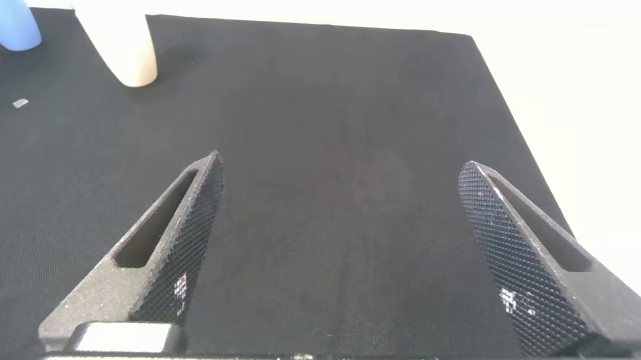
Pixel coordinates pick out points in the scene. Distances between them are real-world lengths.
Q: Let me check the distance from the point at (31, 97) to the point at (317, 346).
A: 52.6 cm
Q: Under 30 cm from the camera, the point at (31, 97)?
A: no
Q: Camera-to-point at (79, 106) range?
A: 45.3 cm
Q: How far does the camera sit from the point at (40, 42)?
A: 56.8 cm
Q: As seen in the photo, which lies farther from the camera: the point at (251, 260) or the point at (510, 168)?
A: the point at (510, 168)
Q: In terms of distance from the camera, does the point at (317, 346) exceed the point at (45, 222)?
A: no
